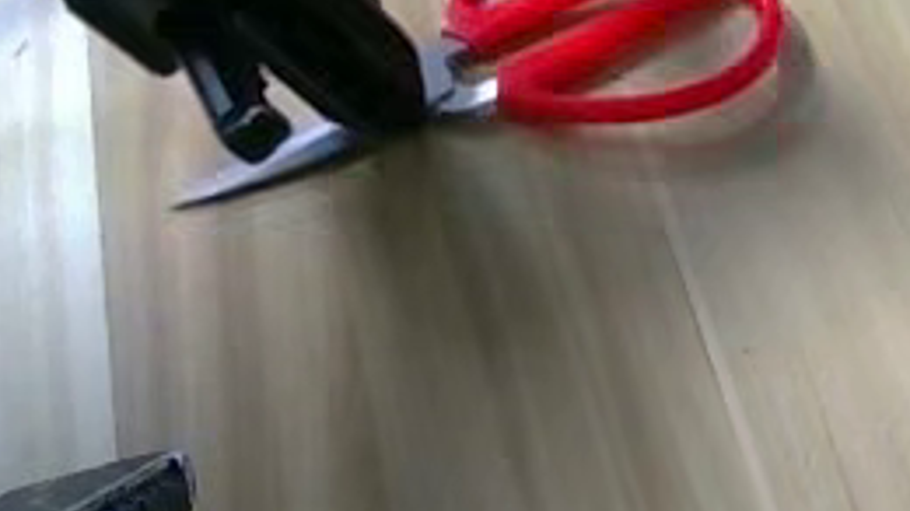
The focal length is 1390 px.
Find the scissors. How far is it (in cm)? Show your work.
Position in the image: (526, 61)
Edge pixels: (449, 3), (782, 3)
Size in pixels = 782 - 449 = 333 px
Real size ≈ 8.9 cm
Distance = focal length × real size / size in pixels = 1390 × 8.9 / 333 = 37.2 cm
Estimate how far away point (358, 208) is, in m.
0.34
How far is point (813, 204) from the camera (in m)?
0.34
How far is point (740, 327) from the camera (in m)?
0.33
